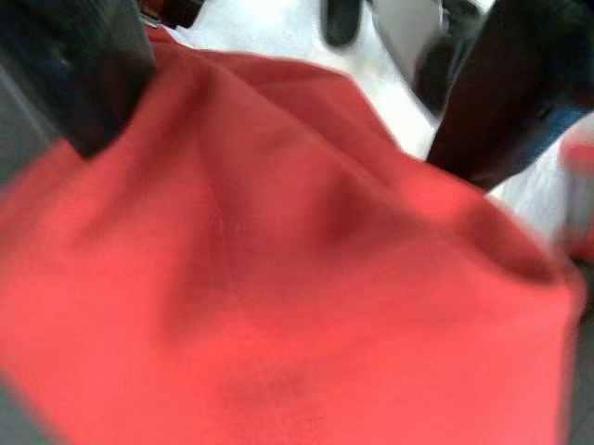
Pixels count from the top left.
Operator: Camera-to-point (484,206) range, in m? Roughly is fine. Just the number.
Robot: 0.08
Operator: Could you estimate how far point (547,202) is from the camera, in m? Roughly is fine. Just the number.
Robot: 1.07
Operator: what depth is point (340,163) at
I need it in m. Roughly is fine. Just the number.
Robot: 0.07
Operator: Would you say point (320,39) is behind point (302,225), depth-wise, from the camera's view? Answer yes or no.
Robot: yes
